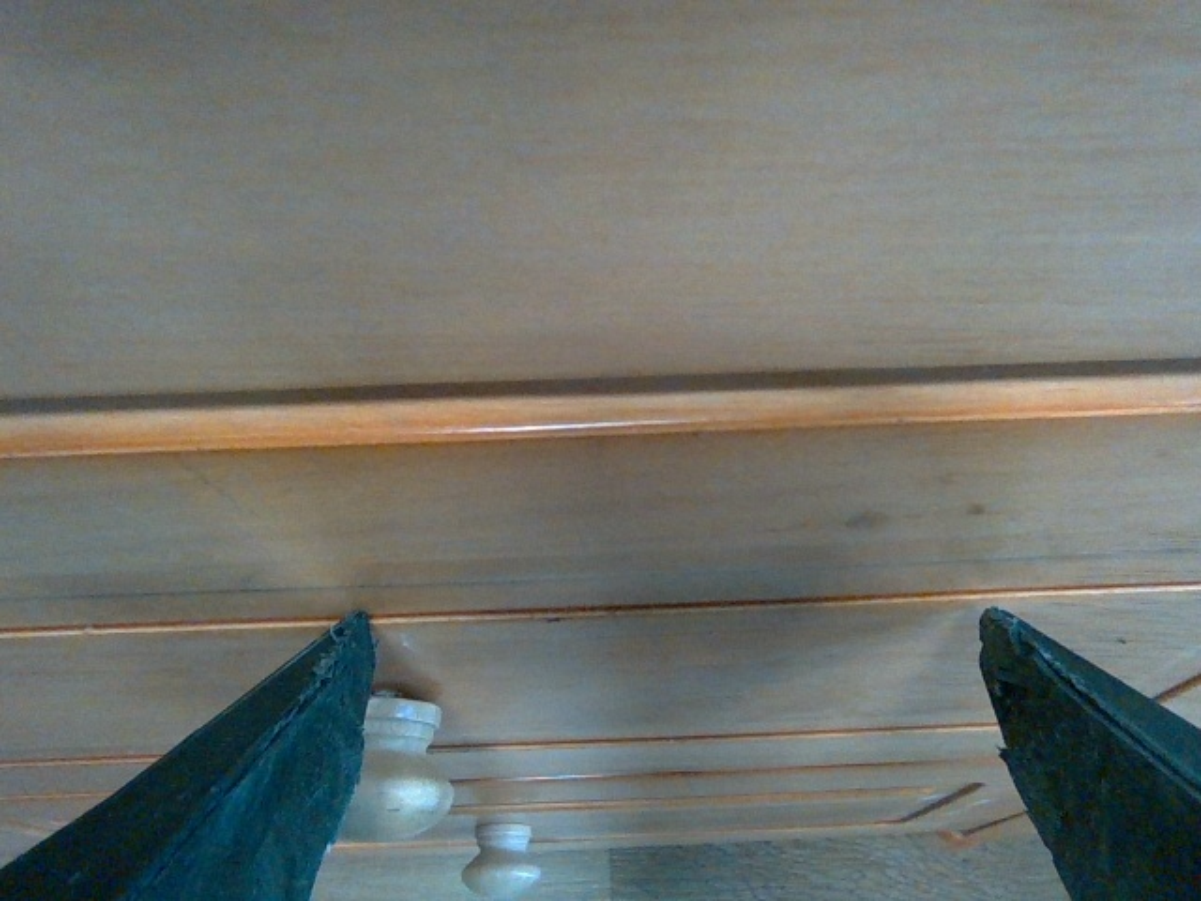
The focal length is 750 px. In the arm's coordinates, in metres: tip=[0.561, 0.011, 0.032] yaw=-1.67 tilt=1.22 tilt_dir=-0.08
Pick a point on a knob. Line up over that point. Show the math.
Knob: pixel (391, 766)
Where the gripper would land: (660, 627)
Offset right in the image ≈ -0.041 m
Offset up in the image ≈ -0.011 m
Image right, in the arm's axes = (cos(yaw), sin(yaw)) = (cos(-1.67), sin(-1.67)) = (-0.099, -0.995)
Image up, in the arm's axes = (-sin(yaw), cos(yaw)) = (0.995, -0.099)
Move = offset right · image right + offset up · image up = -0.041 · (-0.099, -0.995) + (-0.011) · (0.995, -0.099) = (-0.007, 0.042) m
New position = tip + move = (0.561, 0.011) + (-0.007, 0.042) = (0.554, 0.053) m
Distance to move = √((-0.007)² + 0.042²) = 0.043 m
Lined up to begin with (within 0.02 m)? 0.043 ≥ 0.02, so no
